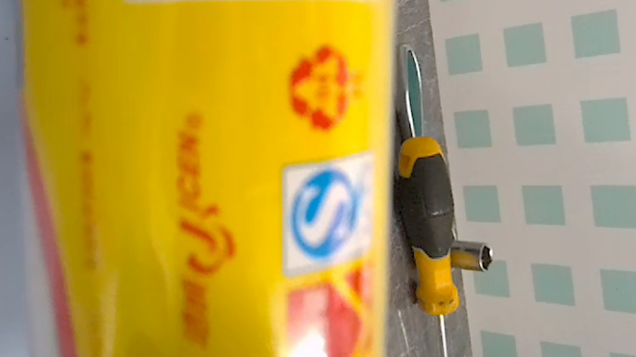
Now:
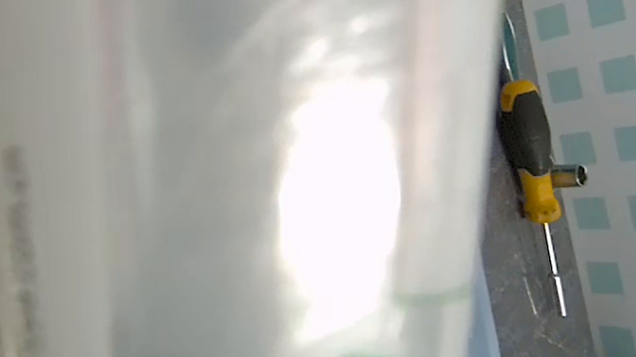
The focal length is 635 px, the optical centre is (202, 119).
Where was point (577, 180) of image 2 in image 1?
[480, 263]
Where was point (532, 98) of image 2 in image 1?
[435, 160]
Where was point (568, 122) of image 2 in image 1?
[473, 172]
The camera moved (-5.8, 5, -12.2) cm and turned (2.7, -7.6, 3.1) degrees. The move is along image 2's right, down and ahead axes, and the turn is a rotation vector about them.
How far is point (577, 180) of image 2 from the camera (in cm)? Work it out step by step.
Match in image 1: (480, 263)
Lens distortion: small, but non-square pixels can throw off triangulation
Depth by eye ≈ 50.0 cm
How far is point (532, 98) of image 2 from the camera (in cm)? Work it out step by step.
Match in image 1: (435, 160)
Lens distortion: small
With the camera's turn undone = (435, 160) rotated by (-2.7, 7.6, -3.1) degrees = (540, 178)
Parallax in y = 178 − 98 = 80 px
Pixels from centre = 178 − 119 = 59 px
Depth = (focal length × move down − pixels from centre × move ahead) ÷ parallax = (635 × 5 − 59 × (-12.2)) ÷ 80 = (3175 − (-719.8)) ÷ 80 = 3894.8 ÷ 80 = 48.7 cm
